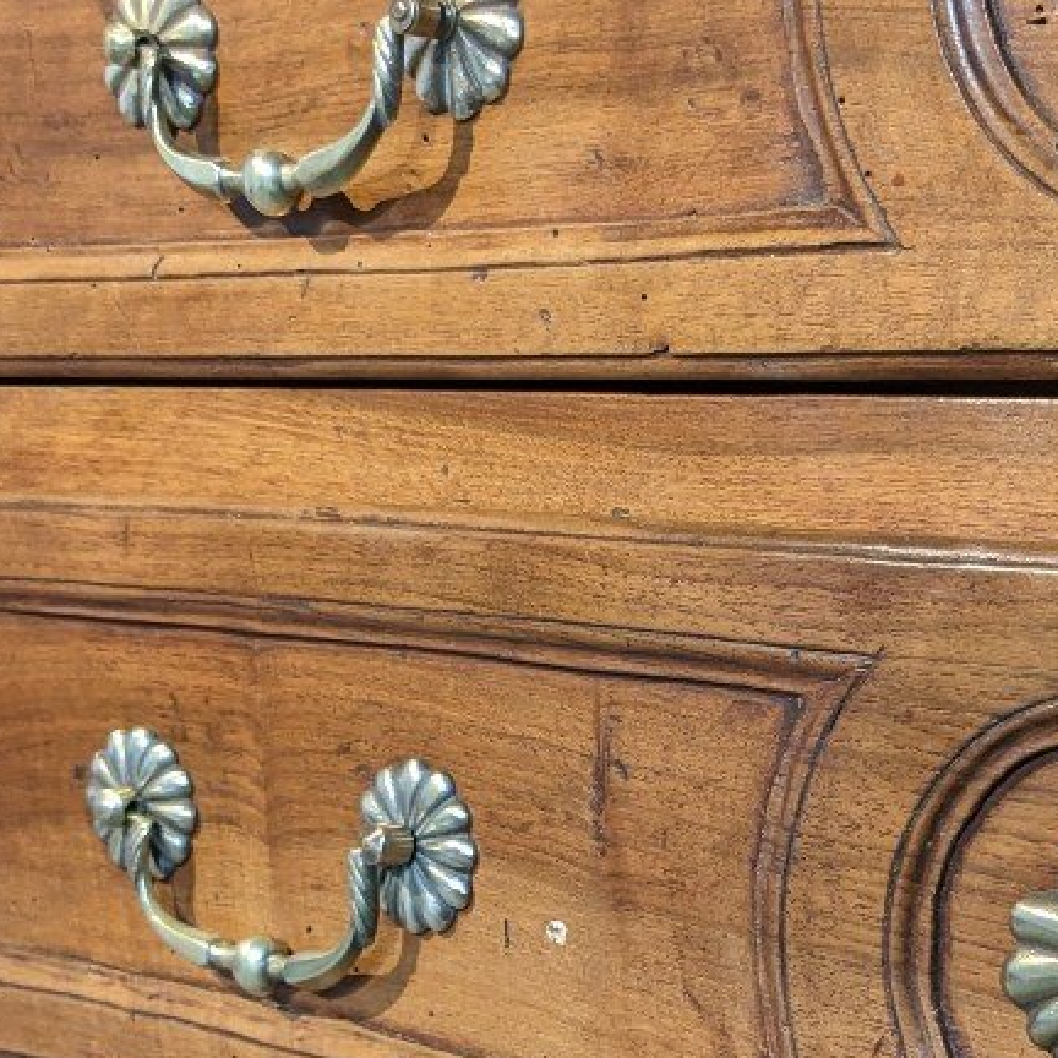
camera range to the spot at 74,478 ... 108.9 cm
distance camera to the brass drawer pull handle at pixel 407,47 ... 95.1 cm
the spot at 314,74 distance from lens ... 99.5 cm
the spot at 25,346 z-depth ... 108.7 cm
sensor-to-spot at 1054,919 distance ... 86.4 cm
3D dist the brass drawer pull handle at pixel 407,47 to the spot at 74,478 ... 23.0 cm
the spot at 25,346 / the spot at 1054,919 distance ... 45.8 cm
